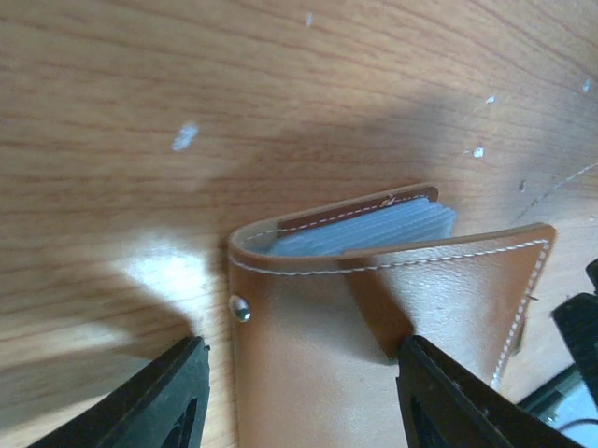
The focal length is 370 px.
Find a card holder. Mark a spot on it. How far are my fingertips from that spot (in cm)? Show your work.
Where the fingertips would meet: pixel (301, 358), depth ≈ 9.5 cm
Card holder: pixel (333, 313), depth ≈ 8.5 cm
Ahead = object depth − fingertip depth = 8.5 − 9.5 = -1.0 cm
Right of the fingertips ≈ 0.7 cm
Down from the fingertips ≈ -1.4 cm
Distance = √(ahead² + right² + down²) = √((-1.0)² + 0.7² + (-1.4)²) = 1.9 cm
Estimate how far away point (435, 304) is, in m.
0.090
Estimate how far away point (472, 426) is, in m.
0.058
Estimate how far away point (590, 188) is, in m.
0.209
